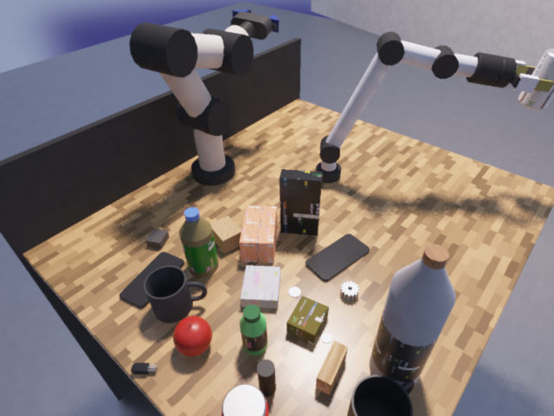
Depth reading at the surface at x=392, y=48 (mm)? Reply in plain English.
Roughly 852 millimetres from the viewpoint.
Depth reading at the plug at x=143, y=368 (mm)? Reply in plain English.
Roughly 690 millimetres from the viewpoint.
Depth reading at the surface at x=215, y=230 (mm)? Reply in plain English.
Roughly 914 millimetres from the viewpoint.
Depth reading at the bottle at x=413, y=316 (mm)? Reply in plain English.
Roughly 521 millimetres from the viewpoint.
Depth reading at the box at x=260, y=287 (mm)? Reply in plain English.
Roughly 803 millimetres from the viewpoint.
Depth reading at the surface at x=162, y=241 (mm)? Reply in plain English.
Roughly 928 millimetres from the viewpoint.
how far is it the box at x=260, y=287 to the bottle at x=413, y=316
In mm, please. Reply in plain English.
About 359 millimetres, straight-line.
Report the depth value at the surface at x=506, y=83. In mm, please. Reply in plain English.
About 875 millimetres.
